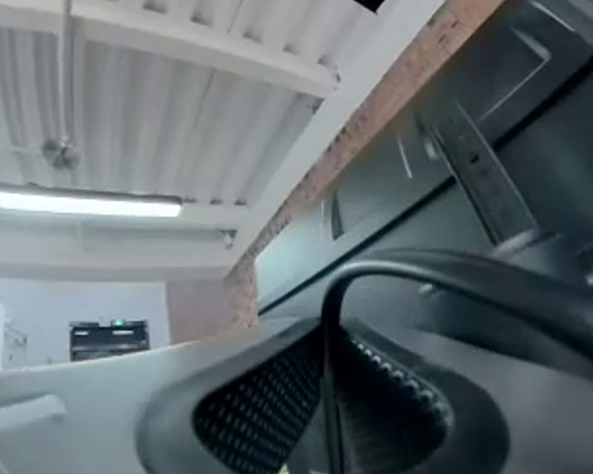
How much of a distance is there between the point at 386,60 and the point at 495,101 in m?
1.252

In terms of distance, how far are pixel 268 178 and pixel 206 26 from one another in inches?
49.78

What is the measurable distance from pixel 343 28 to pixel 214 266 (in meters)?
2.249

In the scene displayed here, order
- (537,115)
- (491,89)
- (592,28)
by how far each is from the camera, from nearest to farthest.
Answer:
1. (592,28)
2. (537,115)
3. (491,89)

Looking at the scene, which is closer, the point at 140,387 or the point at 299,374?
the point at 140,387

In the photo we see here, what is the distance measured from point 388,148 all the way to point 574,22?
22.2 centimetres

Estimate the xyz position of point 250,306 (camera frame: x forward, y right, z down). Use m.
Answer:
(2.397, -0.367, 0.563)

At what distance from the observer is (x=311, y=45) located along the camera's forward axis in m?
1.275

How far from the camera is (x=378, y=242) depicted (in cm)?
28.4

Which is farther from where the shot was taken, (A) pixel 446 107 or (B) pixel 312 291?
(B) pixel 312 291

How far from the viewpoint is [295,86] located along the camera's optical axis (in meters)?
1.350

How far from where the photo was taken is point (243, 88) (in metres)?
1.439

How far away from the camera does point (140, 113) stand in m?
1.460

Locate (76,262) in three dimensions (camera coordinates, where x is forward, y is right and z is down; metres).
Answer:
(2.239, -1.832, 0.271)

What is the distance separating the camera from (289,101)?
62.31 inches

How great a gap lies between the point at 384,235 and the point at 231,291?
2.674 metres

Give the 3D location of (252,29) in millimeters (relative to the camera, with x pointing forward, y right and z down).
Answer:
(1153, -231, -949)

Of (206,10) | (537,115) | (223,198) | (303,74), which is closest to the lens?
(537,115)

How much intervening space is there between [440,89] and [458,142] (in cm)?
6.6

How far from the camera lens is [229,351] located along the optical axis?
86 millimetres

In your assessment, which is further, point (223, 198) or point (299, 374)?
point (223, 198)

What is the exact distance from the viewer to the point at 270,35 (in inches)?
47.06

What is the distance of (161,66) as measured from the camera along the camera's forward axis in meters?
1.232
